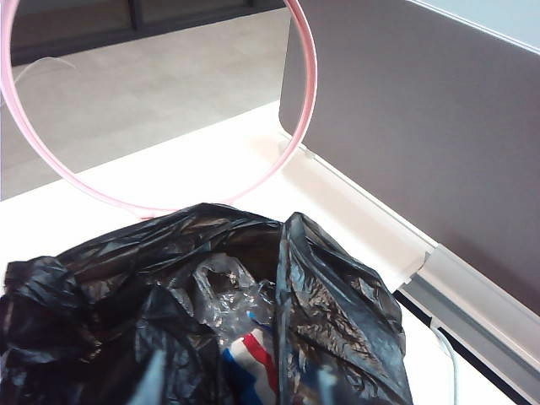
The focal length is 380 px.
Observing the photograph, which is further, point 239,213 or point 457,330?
point 457,330

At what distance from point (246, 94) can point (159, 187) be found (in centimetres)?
184.7

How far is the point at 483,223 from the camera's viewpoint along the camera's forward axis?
0.567m

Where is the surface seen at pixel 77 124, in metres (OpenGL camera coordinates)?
(-1.039, 0.404, -2.027)

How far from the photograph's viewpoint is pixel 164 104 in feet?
7.401

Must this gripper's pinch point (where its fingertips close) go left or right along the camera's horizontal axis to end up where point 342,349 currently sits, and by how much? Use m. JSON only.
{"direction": "right", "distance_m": 0.039}

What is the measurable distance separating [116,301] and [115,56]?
109.20 inches

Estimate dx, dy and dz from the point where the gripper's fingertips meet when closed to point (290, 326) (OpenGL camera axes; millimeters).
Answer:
(16, -21, -81)

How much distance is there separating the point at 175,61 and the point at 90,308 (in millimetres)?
2680

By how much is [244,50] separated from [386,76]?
253.2cm

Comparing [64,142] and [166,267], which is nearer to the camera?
[166,267]

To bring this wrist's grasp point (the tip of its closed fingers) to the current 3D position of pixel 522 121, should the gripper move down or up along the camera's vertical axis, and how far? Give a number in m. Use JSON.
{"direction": "up", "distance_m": 0.135}

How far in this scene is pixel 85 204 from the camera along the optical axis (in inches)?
25.86

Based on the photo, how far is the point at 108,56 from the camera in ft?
8.517

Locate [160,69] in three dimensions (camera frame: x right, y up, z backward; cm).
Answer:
(-75.5, 87.1, -254.6)

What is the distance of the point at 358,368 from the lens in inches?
6.67

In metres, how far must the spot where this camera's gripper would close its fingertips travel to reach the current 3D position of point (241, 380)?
0.121

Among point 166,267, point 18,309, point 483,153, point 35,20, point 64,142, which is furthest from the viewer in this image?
point 35,20

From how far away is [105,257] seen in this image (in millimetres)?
260

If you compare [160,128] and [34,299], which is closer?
[34,299]

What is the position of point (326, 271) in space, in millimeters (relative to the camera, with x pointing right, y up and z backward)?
(27, -37, -202)

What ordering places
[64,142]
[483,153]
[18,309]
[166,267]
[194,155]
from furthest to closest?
[64,142] > [194,155] > [483,153] > [166,267] > [18,309]

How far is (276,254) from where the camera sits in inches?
11.75

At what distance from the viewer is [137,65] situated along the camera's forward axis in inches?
100.43

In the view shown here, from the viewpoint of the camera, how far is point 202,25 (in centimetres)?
313.0

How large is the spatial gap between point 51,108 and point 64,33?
0.759 meters

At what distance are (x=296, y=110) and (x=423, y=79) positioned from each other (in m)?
0.285
